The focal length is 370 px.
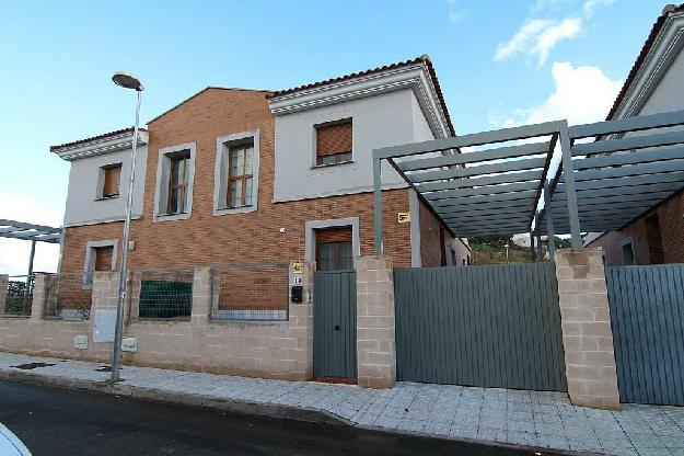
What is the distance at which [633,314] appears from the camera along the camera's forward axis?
5.69 m

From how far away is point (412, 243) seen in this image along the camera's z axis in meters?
9.02

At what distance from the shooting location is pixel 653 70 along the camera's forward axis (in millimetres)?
7875

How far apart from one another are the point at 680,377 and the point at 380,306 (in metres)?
4.48

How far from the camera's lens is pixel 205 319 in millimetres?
7910

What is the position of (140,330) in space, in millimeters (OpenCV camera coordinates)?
(-4647, 2361, 8594)

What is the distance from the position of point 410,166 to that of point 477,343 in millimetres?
3500

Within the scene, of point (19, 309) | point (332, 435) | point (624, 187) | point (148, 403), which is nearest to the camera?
point (332, 435)

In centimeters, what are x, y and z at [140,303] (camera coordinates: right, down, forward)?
(-479, 178, 887)

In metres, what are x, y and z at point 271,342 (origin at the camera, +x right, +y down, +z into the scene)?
(-1.37, 2.24, 7.29)

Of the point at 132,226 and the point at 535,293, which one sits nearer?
the point at 535,293

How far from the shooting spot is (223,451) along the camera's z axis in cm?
411

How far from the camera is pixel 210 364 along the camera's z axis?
7723mm

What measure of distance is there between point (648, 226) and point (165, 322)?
12.9 meters

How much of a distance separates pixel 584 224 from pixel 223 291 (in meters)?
11.3

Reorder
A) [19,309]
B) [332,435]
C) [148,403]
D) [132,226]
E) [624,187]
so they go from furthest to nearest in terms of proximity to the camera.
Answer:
[132,226] → [19,309] → [624,187] → [148,403] → [332,435]

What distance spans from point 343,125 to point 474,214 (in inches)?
186

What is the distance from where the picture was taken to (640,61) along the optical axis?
26.1 ft

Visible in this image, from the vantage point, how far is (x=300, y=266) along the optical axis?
24.2 ft

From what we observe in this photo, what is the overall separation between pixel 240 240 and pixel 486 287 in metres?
7.27

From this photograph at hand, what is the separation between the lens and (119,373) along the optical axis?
7.75 m

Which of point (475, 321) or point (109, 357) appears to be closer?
point (475, 321)

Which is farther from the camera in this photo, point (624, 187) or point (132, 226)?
point (132, 226)
